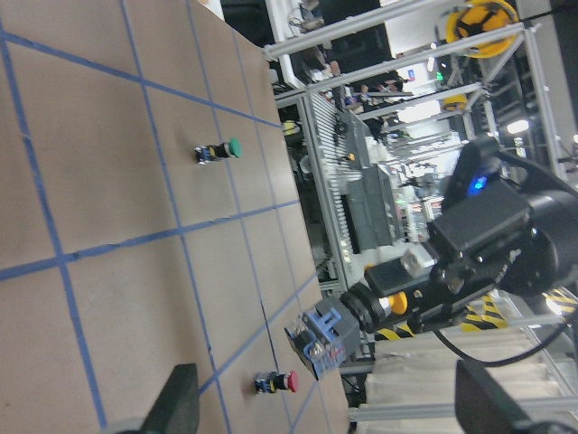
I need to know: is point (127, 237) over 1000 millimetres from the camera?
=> no
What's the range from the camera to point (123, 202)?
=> 614 millimetres
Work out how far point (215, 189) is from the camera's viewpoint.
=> 896 millimetres
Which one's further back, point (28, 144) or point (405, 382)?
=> point (405, 382)
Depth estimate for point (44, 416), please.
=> 410 millimetres
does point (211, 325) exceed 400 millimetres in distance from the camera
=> yes
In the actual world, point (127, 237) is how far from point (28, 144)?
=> 181 millimetres
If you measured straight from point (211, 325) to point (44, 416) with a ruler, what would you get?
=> 361 millimetres
